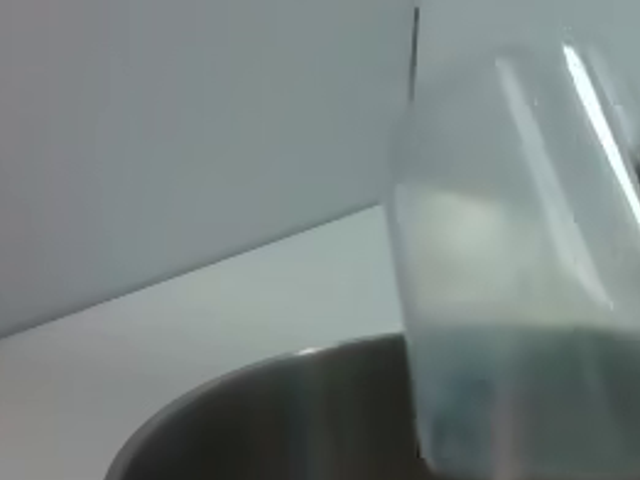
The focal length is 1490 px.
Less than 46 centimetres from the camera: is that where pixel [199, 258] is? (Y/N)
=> N
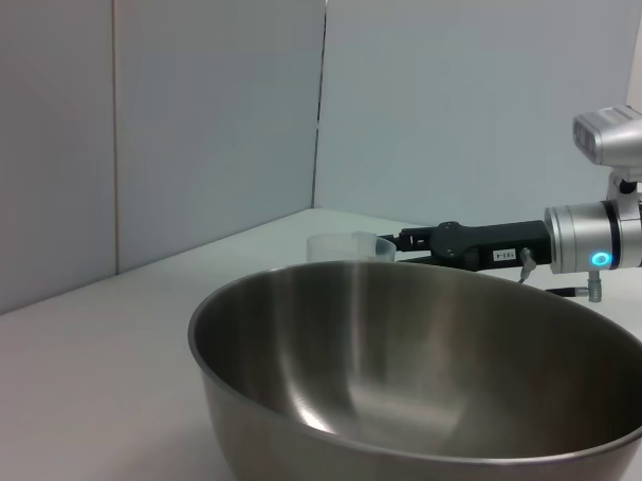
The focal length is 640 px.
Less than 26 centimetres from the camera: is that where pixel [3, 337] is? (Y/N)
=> N
